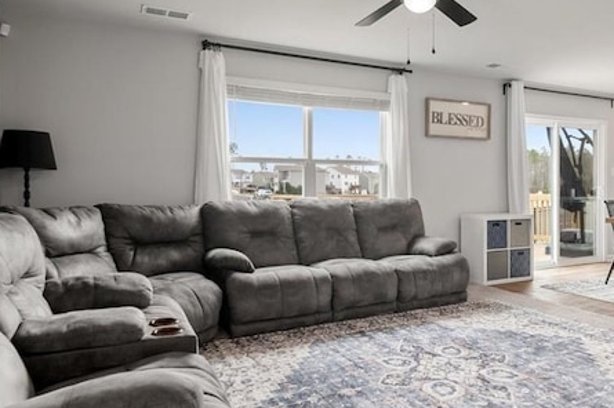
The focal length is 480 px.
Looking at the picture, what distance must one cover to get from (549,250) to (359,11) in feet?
15.6

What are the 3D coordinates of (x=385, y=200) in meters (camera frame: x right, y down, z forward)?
(0.82, -0.04, 4.95)

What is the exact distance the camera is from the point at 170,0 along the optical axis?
12.0 ft

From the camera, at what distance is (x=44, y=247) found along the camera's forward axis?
325 centimetres

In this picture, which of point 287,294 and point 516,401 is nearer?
point 516,401

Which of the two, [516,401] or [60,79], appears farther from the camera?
[60,79]

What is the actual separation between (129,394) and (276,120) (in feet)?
13.1

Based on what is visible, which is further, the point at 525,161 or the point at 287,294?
the point at 525,161

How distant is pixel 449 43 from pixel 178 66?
99.4 inches

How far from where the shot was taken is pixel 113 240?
379 cm

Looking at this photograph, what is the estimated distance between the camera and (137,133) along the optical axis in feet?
14.4

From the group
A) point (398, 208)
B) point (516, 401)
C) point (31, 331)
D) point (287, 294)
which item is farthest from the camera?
point (398, 208)

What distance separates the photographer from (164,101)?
4460 mm

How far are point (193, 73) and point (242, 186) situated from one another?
3.78ft

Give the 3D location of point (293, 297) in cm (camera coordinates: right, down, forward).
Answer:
(-9, 69, 363)

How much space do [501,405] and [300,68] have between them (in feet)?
12.2

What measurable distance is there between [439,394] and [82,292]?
6.15 feet

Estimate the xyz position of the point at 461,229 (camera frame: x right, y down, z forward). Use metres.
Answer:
(1.89, 0.31, 5.72)

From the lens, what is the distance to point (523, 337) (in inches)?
131

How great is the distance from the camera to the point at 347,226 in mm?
4667

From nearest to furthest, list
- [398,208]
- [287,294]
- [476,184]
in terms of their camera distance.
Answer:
[287,294] < [398,208] < [476,184]

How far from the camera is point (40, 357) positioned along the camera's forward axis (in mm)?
1837

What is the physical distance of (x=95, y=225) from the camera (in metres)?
3.68
